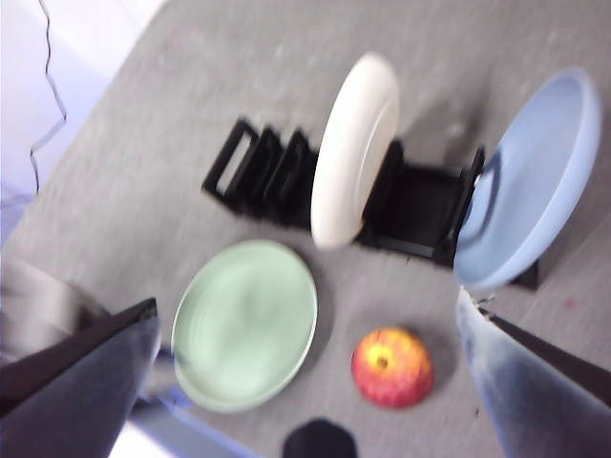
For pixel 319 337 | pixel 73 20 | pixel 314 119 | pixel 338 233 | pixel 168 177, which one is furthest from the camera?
pixel 73 20

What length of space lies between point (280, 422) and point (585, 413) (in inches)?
16.98

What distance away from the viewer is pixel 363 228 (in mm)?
467

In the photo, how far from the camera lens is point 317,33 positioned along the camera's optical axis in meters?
0.73

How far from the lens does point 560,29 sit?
533mm

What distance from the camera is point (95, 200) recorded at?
774mm

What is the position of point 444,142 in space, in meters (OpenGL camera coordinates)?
(0.162, 0.105, -0.533)

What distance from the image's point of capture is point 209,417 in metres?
0.50

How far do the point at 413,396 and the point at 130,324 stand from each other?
321 millimetres

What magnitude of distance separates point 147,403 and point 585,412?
574 millimetres

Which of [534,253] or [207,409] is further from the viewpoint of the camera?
[207,409]

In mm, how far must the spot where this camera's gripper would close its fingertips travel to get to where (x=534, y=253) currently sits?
224

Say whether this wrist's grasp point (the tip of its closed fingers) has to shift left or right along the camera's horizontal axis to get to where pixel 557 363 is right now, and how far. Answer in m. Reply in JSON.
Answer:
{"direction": "right", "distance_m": 0.053}

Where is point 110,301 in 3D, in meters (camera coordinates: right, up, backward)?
(-0.305, -0.112, -0.650)

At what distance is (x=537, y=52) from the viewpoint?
1.745 feet

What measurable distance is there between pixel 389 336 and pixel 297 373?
13.8 centimetres

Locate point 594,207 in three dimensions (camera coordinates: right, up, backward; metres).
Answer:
(0.279, 0.020, -0.429)

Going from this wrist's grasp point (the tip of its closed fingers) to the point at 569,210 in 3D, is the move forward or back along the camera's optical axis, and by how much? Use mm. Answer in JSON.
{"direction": "forward", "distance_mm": 152}

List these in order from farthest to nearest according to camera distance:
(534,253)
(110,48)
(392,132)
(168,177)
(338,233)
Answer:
(110,48) > (168,177) > (392,132) > (338,233) > (534,253)

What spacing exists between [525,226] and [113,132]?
0.77m

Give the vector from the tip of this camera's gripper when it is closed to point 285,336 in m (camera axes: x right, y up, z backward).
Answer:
(-0.032, -0.102, -0.372)

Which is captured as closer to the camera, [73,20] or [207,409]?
[207,409]

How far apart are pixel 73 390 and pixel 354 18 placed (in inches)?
28.78

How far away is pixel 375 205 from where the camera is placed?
465 mm

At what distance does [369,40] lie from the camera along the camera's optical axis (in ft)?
2.19

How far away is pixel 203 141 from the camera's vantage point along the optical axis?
2.382 feet

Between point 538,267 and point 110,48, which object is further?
point 110,48
